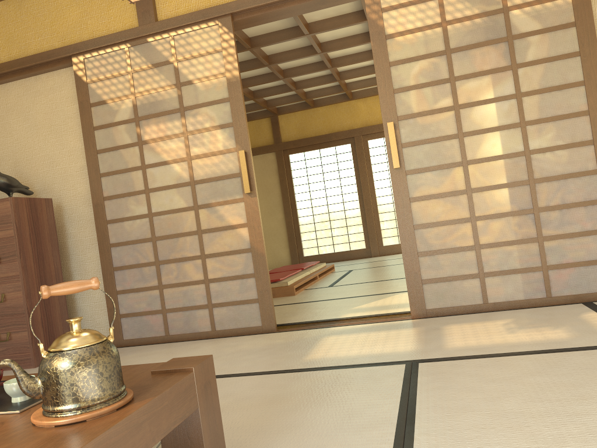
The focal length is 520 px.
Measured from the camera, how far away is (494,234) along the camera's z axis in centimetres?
327

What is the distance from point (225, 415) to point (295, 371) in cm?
55

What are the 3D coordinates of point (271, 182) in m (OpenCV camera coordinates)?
(-0.51, -0.79, 9.89)

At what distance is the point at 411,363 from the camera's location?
2359 mm

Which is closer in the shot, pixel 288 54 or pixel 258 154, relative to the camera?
pixel 288 54

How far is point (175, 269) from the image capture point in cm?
381

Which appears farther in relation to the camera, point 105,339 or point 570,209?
point 570,209

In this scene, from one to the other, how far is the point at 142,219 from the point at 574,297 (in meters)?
2.98

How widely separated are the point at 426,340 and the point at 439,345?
0.14m

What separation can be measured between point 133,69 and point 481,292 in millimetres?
2923

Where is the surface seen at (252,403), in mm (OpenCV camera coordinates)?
(-188, 737, 2124)

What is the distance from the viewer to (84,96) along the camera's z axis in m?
3.95

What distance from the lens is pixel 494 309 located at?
3268 millimetres

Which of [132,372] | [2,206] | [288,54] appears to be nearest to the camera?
[132,372]

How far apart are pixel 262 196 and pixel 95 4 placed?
6.09 m

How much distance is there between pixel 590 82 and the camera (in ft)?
10.2

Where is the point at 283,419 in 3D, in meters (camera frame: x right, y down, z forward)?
(-0.06, 0.71, 1.89)

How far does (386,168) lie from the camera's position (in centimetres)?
937

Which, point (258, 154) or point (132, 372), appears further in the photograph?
point (258, 154)

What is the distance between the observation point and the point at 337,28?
5925mm

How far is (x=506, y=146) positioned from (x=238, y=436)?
2423mm

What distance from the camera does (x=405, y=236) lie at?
3.39 metres

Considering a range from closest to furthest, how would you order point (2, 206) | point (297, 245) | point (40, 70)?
point (2, 206) < point (40, 70) < point (297, 245)
